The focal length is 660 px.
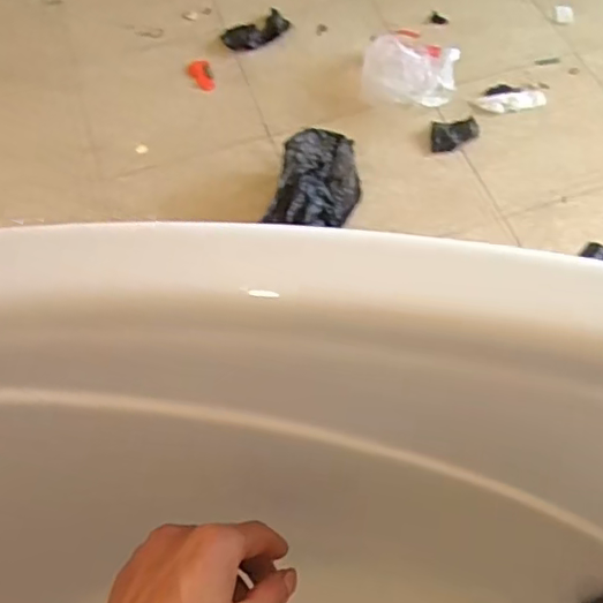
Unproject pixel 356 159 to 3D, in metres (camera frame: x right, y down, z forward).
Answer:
(0.093, -0.238, 1.107)

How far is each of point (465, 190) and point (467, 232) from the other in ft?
0.283

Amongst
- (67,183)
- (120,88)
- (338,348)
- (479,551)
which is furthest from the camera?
(120,88)

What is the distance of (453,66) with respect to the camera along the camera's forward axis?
3.797ft

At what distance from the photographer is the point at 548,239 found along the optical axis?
3.273 ft

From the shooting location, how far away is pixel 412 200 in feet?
3.469

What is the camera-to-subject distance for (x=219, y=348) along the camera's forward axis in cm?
56.5

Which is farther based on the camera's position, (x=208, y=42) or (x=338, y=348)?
(x=208, y=42)

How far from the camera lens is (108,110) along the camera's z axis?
3.796 feet

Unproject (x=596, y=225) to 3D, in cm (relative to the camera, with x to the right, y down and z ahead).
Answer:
(46.0, -11.9, 102.5)

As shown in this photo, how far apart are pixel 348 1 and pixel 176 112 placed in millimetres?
439

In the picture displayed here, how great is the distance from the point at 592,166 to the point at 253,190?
560mm

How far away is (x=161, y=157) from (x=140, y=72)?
0.199m

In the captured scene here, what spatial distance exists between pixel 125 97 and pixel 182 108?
10.6 centimetres

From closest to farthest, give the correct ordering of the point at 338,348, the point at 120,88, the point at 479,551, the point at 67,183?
1. the point at 338,348
2. the point at 479,551
3. the point at 67,183
4. the point at 120,88

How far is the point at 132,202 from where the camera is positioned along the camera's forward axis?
1060 mm

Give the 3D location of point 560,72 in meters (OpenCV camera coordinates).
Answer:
(0.470, -0.415, 1.196)

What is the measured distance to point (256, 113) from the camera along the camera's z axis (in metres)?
1.162

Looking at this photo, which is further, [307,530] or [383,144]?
[383,144]

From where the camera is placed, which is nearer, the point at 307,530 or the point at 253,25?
the point at 307,530

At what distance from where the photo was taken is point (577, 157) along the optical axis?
1.092 meters

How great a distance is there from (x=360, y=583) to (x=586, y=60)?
3.327 feet

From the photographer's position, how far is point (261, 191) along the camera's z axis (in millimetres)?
1085
